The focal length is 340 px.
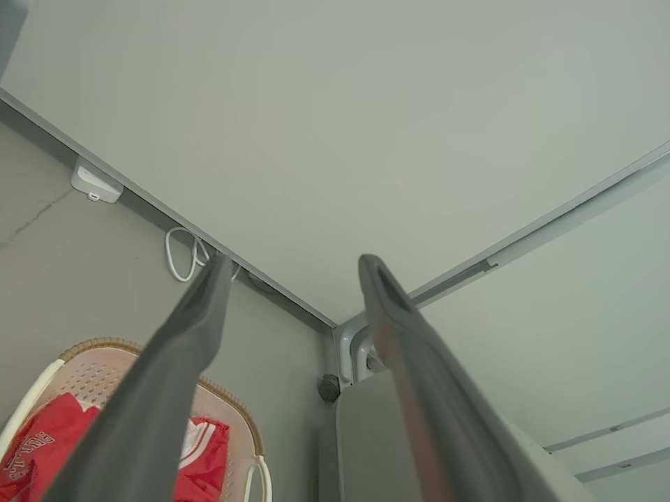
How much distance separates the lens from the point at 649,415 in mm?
1336

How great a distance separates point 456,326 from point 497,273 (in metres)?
0.211

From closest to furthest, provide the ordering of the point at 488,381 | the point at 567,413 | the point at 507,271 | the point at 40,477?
the point at 40,477, the point at 507,271, the point at 488,381, the point at 567,413

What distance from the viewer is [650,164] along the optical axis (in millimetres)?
689

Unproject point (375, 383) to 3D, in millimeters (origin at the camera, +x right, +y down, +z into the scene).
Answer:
(79, 262, 692)

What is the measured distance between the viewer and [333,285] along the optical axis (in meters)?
0.875

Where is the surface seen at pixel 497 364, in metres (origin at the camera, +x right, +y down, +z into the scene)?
(0.508, 0.358, 1.115)

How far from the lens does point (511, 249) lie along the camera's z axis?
825mm

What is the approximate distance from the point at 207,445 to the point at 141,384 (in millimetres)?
508

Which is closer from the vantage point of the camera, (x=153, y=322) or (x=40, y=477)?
(x=40, y=477)

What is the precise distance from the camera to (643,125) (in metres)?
0.640

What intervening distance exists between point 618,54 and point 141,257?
0.933 metres

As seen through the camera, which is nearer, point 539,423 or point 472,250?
point 472,250

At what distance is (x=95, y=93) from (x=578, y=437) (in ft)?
6.446

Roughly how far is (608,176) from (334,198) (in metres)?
0.553

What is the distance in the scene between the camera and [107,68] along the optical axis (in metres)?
0.524

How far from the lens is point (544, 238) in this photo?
0.803 metres

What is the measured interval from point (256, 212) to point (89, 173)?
34.5 cm

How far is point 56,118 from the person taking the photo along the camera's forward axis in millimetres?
567

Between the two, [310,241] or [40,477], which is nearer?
[40,477]

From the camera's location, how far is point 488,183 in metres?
0.708

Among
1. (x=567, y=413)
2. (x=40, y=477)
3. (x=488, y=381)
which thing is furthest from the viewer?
(x=567, y=413)

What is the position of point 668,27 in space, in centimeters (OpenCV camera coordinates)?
(53.3, -35.6, 53.6)
